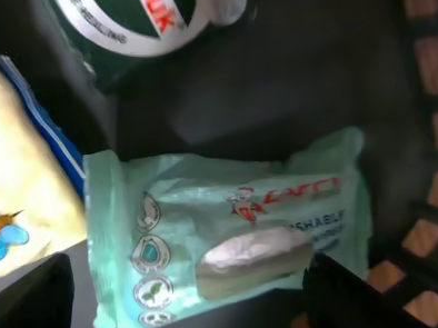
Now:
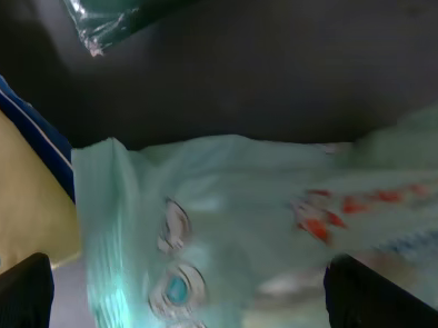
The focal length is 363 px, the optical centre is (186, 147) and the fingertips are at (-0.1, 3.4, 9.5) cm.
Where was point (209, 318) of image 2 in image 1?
[172, 274]
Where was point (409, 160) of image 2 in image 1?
[309, 168]
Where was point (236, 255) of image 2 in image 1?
[190, 230]
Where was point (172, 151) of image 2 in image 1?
[149, 163]
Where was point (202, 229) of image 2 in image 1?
[168, 213]
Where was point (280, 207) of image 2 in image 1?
[222, 199]
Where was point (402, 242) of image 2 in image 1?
[307, 224]
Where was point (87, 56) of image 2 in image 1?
[94, 100]
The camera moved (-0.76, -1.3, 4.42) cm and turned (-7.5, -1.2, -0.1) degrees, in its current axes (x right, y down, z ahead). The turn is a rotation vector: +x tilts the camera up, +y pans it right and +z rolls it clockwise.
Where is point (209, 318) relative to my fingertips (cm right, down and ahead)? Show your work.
In image 1: (172, 274)
Lens distortion: small
With the camera's turn undone = (172, 274) rotated by (7.5, 1.2, 0.1) degrees = (180, 223)
Shift in y = 223 - 318 = -95 px
Pixels from centre = 223 - 147 = 76 px
Depth = (focal length * move down - pixels from centre * move ahead) / shift = (363 * (-1.3) - 76 * 4.42) / (-95) = (-471.9 - 335.92) / (-95) = -807.82 / (-95) = 8.5 cm
Right of the camera = (x - centre x) * depth / focal length = (209 - 186) * 8.5 / 363 = 0.5 cm
Down from the camera = (y - centre y) * depth / focal length = (318 - 147) * 8.5 / 363 = 4.0 cm
Offset = (right, down, depth) - fingertips = (0.5, 4.0, 8.5) - (-0.1, 3.4, 9.5) = (0.6, 0.6, -1.0) cm
Is that point where the fingertips would close? yes
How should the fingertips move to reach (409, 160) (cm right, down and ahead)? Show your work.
In image 1: (309, 168)
Lens distortion: small
With the camera's turn undone = (309, 168) rotated by (7.5, 1.2, 0.1) degrees = (318, 121)
Shift in x = 318 - 409 = -91 px
Pixels from centre = 318 - 186 = 132 px
Depth = (focal length * move right - pixels from centre * move ahead) / shift = (363 * (-0.76) - 132 * 4.42) / (-91) = (-275.88 - 583.44) / (-91) = -859.32 / (-91) = 9.4 cm
Right of the camera = (x - centre x) * depth / focal length = (409 - 186) * 9.4 / 363 = 5.8 cm
Down from the camera = (y - centre y) * depth / focal length = (160 - 147) * 9.4 / 363 = 0.3 cm
Offset = (right, down, depth) - fingertips = (5.8, 0.3, 9.4) - (-0.1, 3.4, 9.5) = (5.9, -3.1, -0.1) cm
Is that point where the fingertips would close? no
